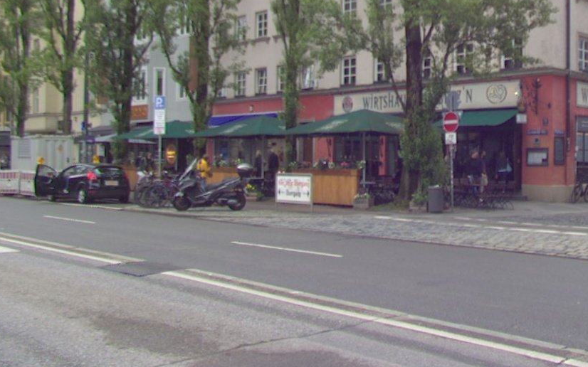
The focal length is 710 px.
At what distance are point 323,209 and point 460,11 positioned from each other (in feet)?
28.2

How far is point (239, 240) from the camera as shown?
14478 millimetres

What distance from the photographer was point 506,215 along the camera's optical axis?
2045 centimetres

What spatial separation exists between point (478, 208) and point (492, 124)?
376 cm

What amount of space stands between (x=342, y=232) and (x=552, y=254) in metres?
5.54

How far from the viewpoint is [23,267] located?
9707 mm

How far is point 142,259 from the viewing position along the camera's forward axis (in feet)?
37.8

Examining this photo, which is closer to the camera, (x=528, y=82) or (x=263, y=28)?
(x=528, y=82)

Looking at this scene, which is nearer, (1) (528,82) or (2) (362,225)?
(2) (362,225)

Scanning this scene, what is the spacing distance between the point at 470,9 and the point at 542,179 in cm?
964

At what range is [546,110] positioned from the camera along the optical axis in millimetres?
24228

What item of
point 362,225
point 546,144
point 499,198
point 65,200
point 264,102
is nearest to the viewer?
point 362,225

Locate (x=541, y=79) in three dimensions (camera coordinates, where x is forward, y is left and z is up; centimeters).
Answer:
(2436, -886, 362)

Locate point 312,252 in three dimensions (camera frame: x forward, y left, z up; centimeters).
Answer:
(1230, -35, -113)

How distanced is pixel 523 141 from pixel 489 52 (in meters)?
5.14

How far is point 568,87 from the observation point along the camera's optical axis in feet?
80.4

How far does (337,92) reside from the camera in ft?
109

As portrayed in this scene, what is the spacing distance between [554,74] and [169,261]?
17749mm

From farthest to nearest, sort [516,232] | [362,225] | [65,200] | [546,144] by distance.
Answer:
[65,200]
[546,144]
[362,225]
[516,232]

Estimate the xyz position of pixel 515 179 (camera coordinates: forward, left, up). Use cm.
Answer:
(2523, -813, 9)

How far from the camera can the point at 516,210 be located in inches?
856

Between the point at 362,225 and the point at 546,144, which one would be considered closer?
the point at 362,225

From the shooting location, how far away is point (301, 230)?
16.9 metres
